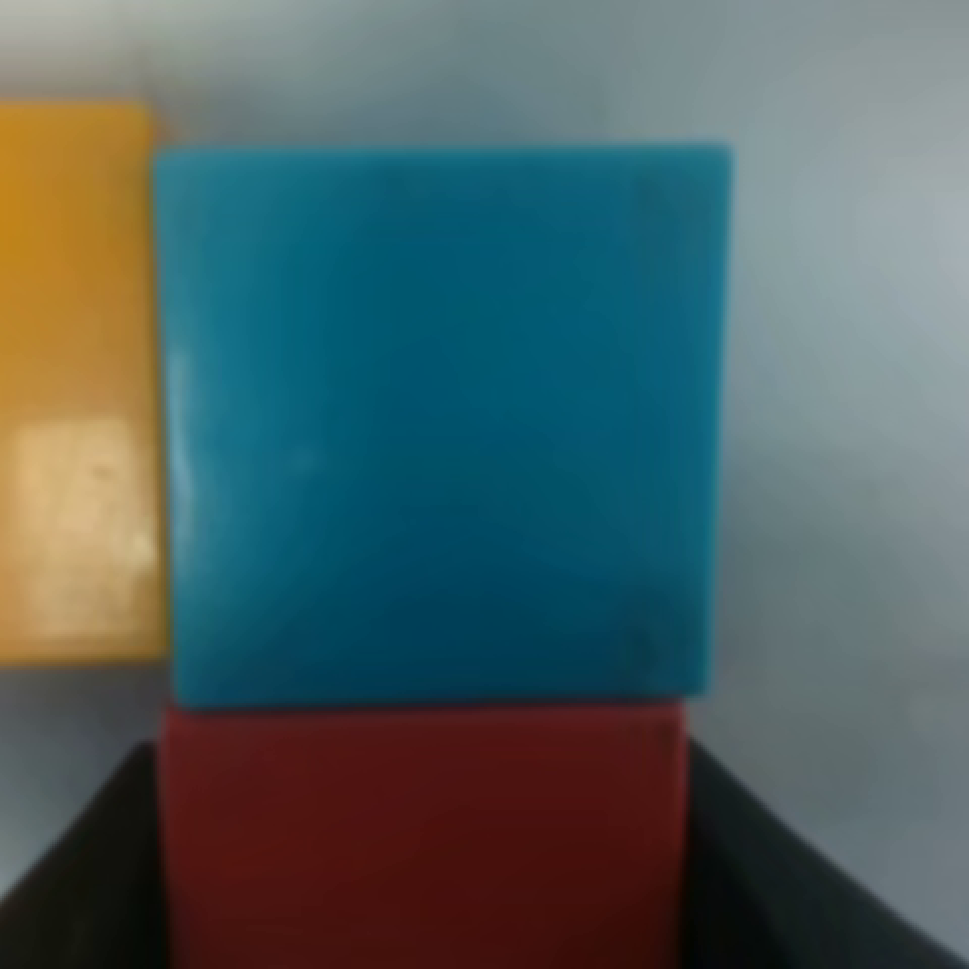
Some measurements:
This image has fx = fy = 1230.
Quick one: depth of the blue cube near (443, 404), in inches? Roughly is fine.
The depth is 4 inches.
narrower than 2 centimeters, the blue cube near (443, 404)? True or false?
false
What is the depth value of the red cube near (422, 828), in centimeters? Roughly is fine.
I'd say 10 centimeters.
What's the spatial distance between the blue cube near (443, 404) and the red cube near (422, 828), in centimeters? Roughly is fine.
My estimate is 4 centimeters.
